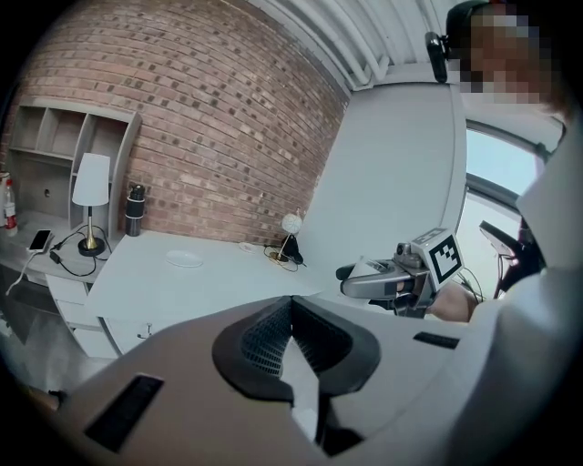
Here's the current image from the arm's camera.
1. the depth at the small dish located at x=185, y=258?
(A) 1359 mm (B) 869 mm (C) 556 mm
C
2. the depth at pixel x=281, y=144?
(A) 2021 mm (B) 924 mm (C) 625 mm (D) 1366 mm
B
3. the depth at pixel x=318, y=199?
(A) 1298 mm (B) 2015 mm (C) 837 mm
A
